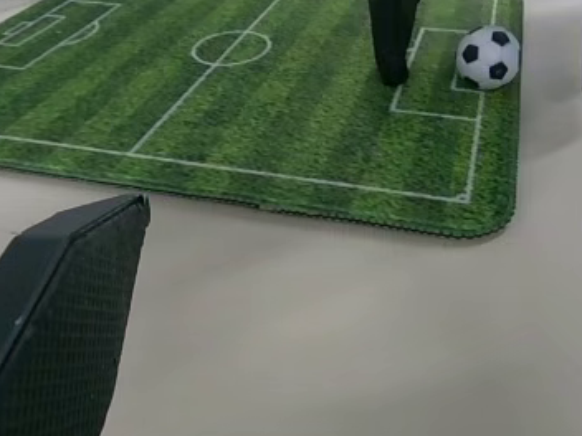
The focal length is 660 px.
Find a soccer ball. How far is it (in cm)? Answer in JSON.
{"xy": [490, 50], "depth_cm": 22.6}
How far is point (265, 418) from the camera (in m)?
0.13
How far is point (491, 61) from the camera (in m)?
0.23
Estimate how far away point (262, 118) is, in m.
0.22
